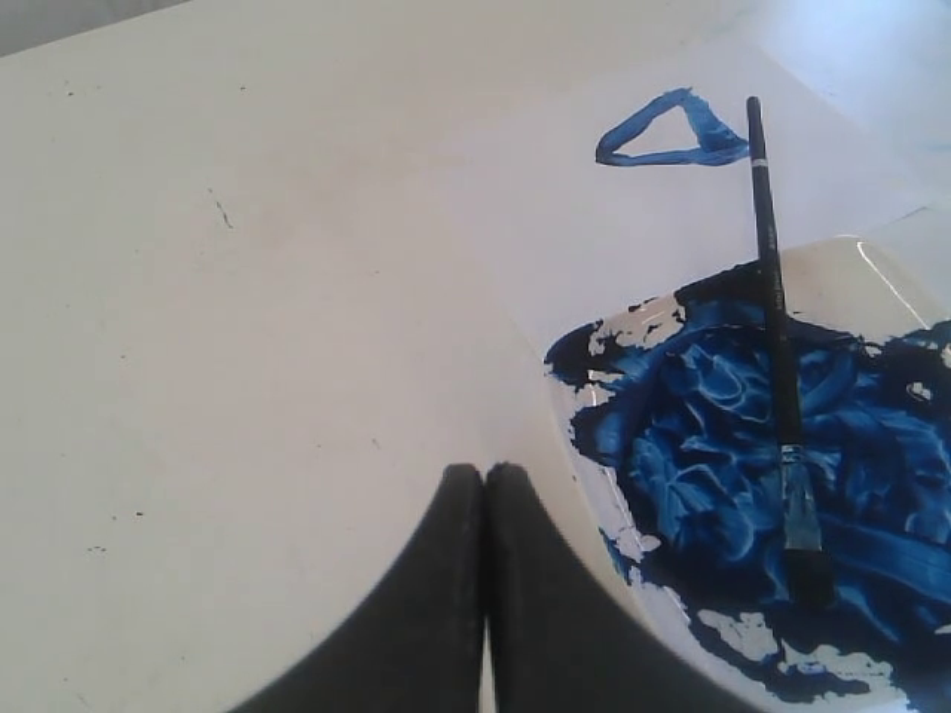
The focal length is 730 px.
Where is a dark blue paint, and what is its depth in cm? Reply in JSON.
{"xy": [681, 430], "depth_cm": 38.5}
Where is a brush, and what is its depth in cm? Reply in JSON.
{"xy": [810, 578], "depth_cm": 34.0}
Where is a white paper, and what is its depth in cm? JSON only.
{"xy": [580, 238], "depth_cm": 47.3}
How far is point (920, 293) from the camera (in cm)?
42.8
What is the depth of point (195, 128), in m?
0.542
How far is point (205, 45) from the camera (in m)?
0.608
